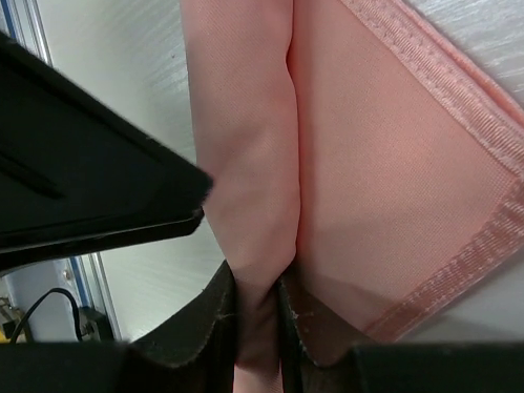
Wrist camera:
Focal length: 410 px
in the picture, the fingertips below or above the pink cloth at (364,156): below
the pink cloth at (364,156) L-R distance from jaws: 0.03 m right
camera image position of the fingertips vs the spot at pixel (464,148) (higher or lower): lower
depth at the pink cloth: 0.11 m
